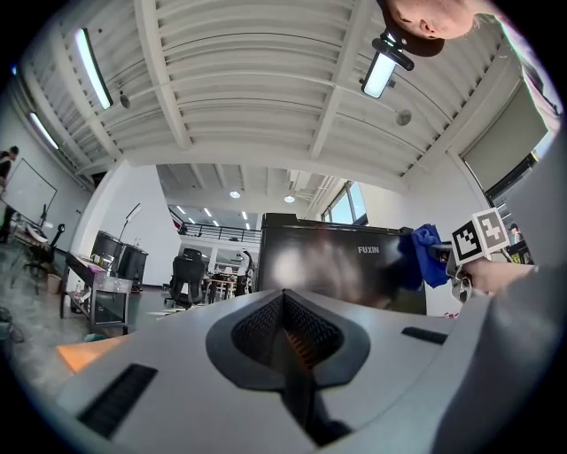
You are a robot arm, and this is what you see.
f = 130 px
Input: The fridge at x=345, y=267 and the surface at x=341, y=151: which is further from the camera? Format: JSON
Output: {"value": "surface at x=341, y=151"}
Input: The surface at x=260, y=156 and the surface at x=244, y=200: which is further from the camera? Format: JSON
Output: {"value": "surface at x=244, y=200"}
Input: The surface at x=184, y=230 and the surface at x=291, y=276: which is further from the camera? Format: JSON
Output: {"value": "surface at x=184, y=230"}
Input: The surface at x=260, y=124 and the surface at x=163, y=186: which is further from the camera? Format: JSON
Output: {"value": "surface at x=163, y=186"}
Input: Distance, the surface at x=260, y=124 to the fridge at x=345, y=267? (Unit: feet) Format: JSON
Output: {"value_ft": 6.4}
